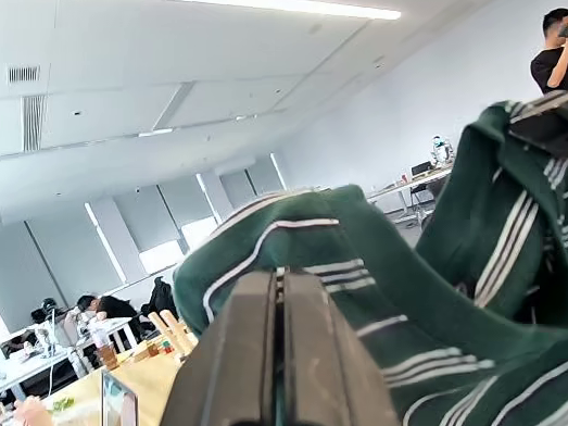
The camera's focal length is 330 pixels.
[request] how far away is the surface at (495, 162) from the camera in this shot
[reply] 4.5 inches
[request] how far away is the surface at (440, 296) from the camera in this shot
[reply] 3.6 inches
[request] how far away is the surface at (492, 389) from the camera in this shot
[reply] 3.9 inches
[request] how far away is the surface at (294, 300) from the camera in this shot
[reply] 2.7 inches
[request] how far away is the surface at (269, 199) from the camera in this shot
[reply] 4.2 inches
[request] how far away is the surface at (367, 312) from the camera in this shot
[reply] 3.7 inches
